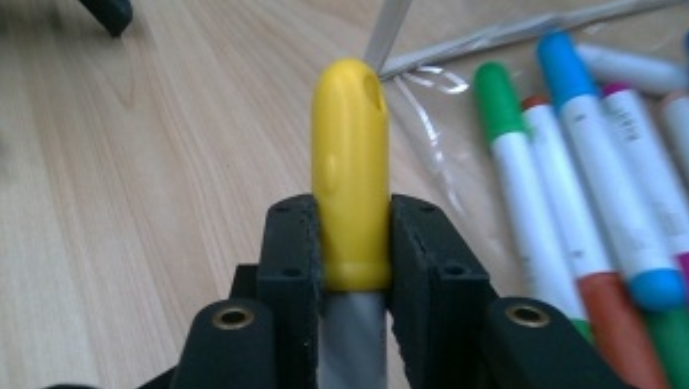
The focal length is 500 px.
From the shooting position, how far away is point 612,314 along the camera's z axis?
0.164 m

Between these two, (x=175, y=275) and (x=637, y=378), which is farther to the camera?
(x=175, y=275)

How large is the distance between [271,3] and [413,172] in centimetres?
13.8

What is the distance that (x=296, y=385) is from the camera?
0.251ft

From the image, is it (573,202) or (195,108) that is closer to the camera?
(573,202)

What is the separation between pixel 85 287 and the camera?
175 millimetres

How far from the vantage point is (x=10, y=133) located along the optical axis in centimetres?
21.5

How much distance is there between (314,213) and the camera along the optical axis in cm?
10.0

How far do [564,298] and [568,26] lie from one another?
6.60 inches

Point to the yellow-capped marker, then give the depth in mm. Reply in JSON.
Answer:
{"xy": [351, 191], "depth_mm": 101}

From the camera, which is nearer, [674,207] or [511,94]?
[674,207]

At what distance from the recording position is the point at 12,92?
0.230m

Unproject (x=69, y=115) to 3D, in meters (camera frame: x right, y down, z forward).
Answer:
(-0.128, -0.037, 0.223)

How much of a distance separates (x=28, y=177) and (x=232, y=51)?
0.373 ft

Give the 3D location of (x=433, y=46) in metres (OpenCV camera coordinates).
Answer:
(0.044, -0.073, 0.251)

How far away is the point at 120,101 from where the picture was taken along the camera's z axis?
230mm

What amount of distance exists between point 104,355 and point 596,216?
0.592 feet

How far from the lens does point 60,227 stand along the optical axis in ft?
0.618
